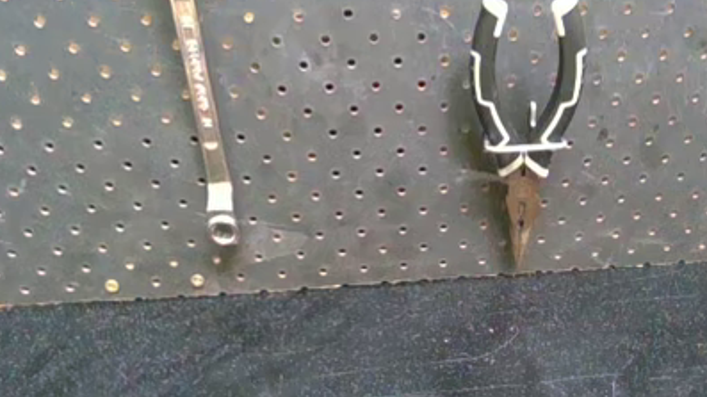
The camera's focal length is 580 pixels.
I want to know how far the surface at (476, 299) is from the camera.
a) 736 mm
b) 1513 mm
c) 358 mm
c
Tell me the distance from the viewpoint to the wrench at (193, 59).
a) 202 mm
b) 130 mm
c) 315 mm
d) 84 mm
c
Compute the depth of the surface at (82, 200) in camera coordinates.
a) 507 mm
b) 353 mm
b
Find the depth of the surface at (59, 6).
a) 310 mm
b) 100 mm
c) 177 mm
d) 545 mm
a
What's the distance from my viewpoint to the surface at (419, 267)?
a) 805 mm
b) 1733 mm
c) 374 mm
c
Please tell me the depth of the surface at (88, 191) as seen from the camera.
a) 651 mm
b) 1209 mm
c) 350 mm
c
From this vantage point, how far off is the surface at (2, 282)?
a) 373 mm
b) 261 mm
a
Tell me how far into the scene the surface at (355, 75) sits, measured from the camera.
a) 324 mm
b) 117 mm
c) 70 mm
d) 194 mm
a
